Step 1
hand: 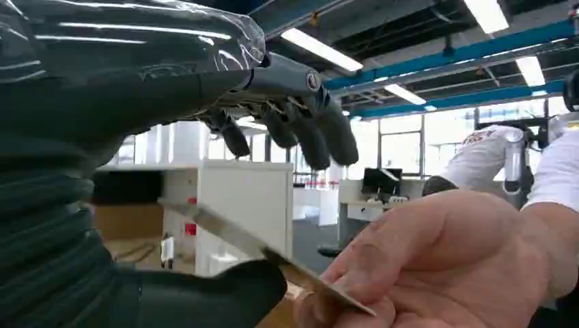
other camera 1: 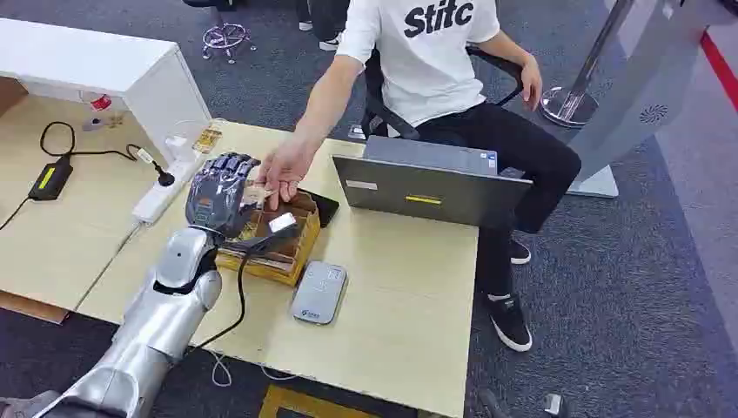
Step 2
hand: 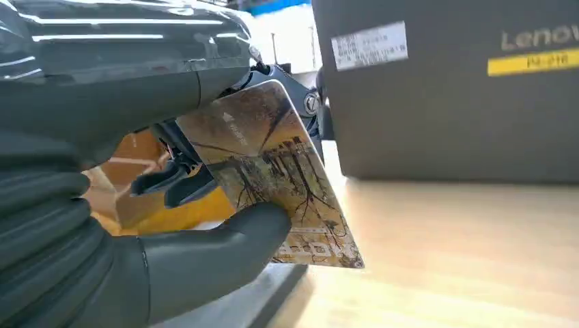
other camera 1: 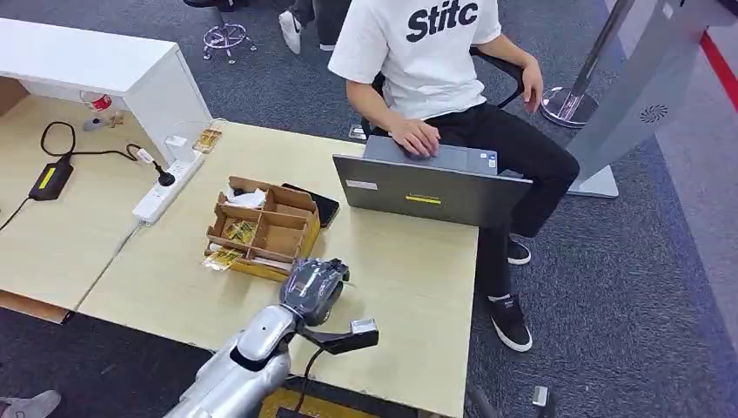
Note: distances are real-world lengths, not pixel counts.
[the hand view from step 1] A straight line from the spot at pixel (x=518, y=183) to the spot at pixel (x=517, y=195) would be 2.3 inches long.
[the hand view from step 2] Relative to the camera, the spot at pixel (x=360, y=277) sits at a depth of 7.3 inches.
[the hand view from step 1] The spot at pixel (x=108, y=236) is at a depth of 36.5 inches.
